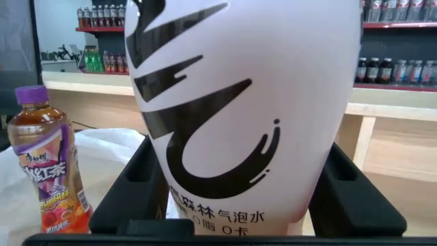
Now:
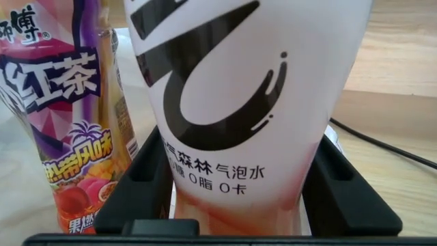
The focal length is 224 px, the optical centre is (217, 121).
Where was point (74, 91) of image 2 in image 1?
[56, 174]
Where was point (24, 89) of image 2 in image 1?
[39, 175]
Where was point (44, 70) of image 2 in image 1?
[46, 169]
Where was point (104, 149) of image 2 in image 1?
[65, 196]
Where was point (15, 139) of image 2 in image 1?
[25, 189]
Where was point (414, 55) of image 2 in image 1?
hidden
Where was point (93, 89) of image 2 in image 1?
[63, 173]
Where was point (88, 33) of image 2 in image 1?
[63, 155]
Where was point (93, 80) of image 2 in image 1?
[64, 170]
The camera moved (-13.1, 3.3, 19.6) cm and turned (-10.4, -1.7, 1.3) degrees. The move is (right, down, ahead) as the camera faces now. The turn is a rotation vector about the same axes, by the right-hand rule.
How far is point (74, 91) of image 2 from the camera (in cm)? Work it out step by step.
Match in image 1: (56, 174)
Lens distortion: small
Without the rotation = (56, 174) rotated by (10.4, 1.7, -1.3) degrees = (71, 135)
Disparity in y = 135 - 91 = 44 px
Pixels from centre = 135 - 121 = 14 px
Depth = (focal length · move down - pixels from centre · move ahead) / disparity = (224 · 3.3 - 14 · 19.6) / 44 = (739.2 - 274.4) / 44 = 464.8 / 44 = 10.6 cm
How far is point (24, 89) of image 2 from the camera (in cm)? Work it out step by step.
Match in image 1: (39, 175)
Lens distortion: small
Without the rotation = (39, 175) rotated by (10.4, 1.7, -1.3) degrees = (55, 136)
Disparity in y = 136 - 89 = 47 px
Pixels from centre = 136 - 121 = 15 px
Depth = (focal length · move down - pixels from centre · move ahead) / disparity = (224 · 3.3 - 15 · 19.6) / 47 = (739.2 - 294) / 47 = 445.2 / 47 = 9.5 cm
